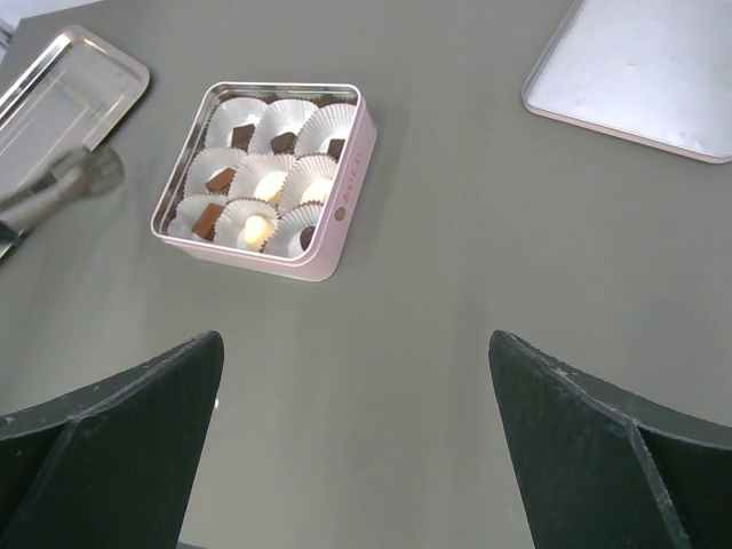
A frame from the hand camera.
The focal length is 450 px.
Which is nearer to the camera, would you say: the point at <447, 86> or the point at <344, 23>?
Options: the point at <344, 23> | the point at <447, 86>
the point at <447, 86>
How much distance separates the camera from the point at <368, 152>?
Options: 442 millimetres | 309 millimetres | 216 millimetres
442 millimetres
How far does the point at <677, 133> lie from the point of view of this shot?
Options: 814 millimetres | 546 millimetres | 366 millimetres | 245 millimetres
366 millimetres
